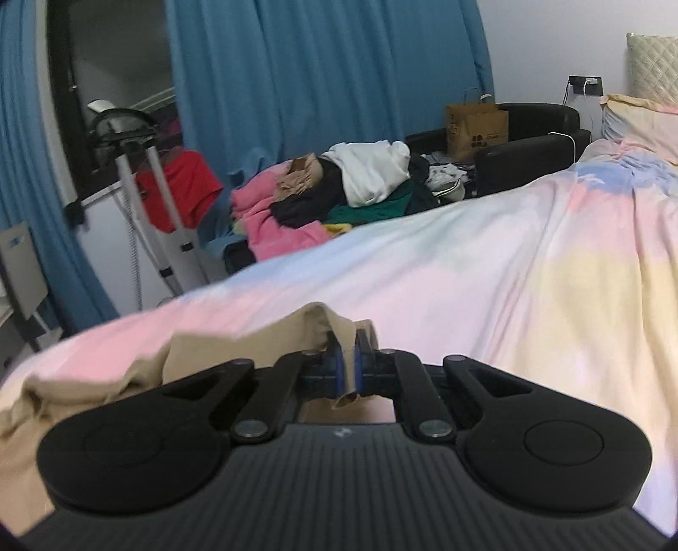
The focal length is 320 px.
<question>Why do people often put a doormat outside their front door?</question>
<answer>It lets people wipe dirt off their shoes before they come inside.</answer>
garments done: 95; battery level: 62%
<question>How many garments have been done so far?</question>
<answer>95 garments</answer>
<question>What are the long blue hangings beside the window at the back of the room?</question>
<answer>They are curtains.</answer>
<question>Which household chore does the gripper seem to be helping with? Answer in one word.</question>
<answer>Laundry</answer>
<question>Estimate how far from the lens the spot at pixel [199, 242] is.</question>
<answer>45.7 inches</answer>
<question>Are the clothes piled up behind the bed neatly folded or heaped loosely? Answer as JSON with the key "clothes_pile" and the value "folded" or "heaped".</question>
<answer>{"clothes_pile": "heaped"}</answer>
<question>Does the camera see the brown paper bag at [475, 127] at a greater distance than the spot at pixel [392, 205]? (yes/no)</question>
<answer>Yes</answer>
